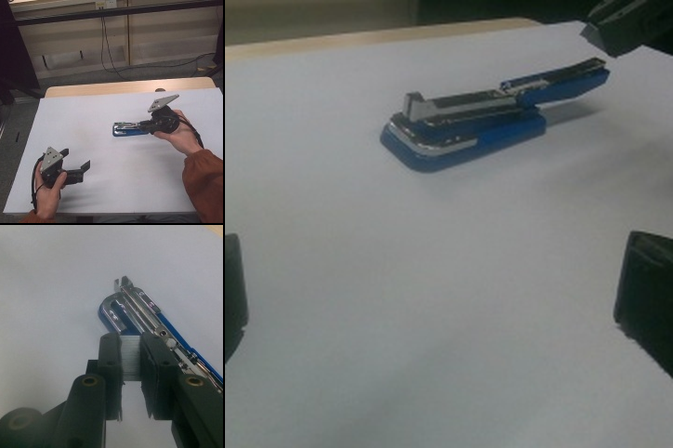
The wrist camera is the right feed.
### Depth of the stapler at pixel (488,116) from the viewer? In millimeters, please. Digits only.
303

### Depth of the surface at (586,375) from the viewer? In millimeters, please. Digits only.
179

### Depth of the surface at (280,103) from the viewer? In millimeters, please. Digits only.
305

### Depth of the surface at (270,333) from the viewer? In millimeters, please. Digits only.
160

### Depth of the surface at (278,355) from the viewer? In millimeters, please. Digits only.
153

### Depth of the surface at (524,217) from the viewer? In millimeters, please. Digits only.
253

